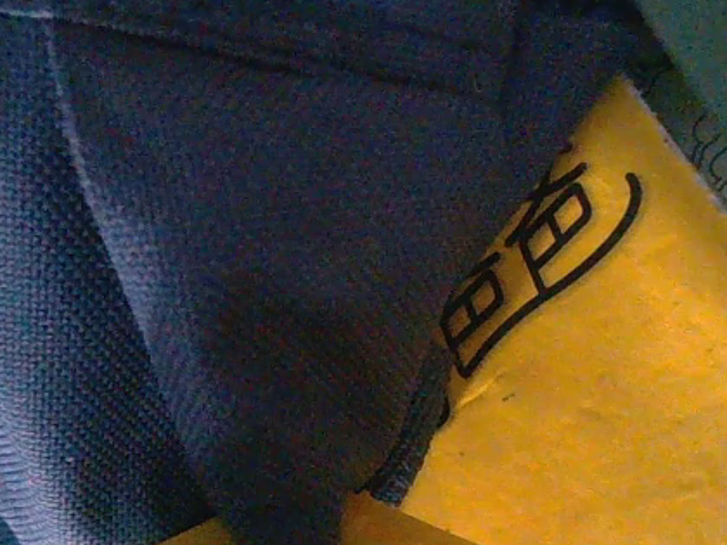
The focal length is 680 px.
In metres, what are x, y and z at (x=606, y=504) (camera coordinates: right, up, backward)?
(0.029, -0.028, -0.084)

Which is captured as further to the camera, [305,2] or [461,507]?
[461,507]

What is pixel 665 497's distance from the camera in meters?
0.08

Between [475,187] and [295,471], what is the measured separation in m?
0.04

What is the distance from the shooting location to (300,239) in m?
0.07

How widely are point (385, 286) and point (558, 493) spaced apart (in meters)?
0.04

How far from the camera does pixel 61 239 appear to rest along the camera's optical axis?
73 mm

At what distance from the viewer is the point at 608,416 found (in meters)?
0.08

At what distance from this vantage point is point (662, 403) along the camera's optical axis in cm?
8.1

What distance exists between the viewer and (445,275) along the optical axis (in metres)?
0.09

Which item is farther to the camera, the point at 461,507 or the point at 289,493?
the point at 461,507

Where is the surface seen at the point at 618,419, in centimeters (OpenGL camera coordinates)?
(3.0, -1.8, -8.3)

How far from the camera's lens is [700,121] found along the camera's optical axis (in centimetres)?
8.0

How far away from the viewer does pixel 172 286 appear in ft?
0.23

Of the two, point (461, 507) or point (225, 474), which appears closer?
point (225, 474)

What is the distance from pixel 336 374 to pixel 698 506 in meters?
0.04

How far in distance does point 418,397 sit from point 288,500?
26 millimetres

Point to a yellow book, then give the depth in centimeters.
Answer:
(603, 438), 8.4 centimeters
